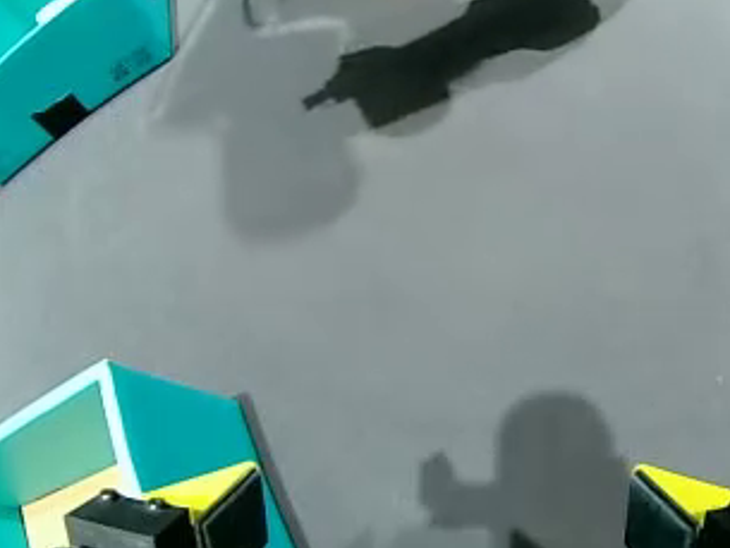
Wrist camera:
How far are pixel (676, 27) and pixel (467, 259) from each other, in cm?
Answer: I get 31.8 cm.
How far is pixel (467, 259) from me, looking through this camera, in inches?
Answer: Its depth is about 13.6 in.
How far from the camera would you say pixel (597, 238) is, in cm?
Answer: 32.7 cm from the camera.
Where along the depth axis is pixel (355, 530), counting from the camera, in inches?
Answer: Maybe 11.9 in.
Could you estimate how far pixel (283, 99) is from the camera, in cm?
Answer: The depth is 44.6 cm.
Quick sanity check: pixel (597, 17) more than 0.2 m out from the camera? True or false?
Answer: True
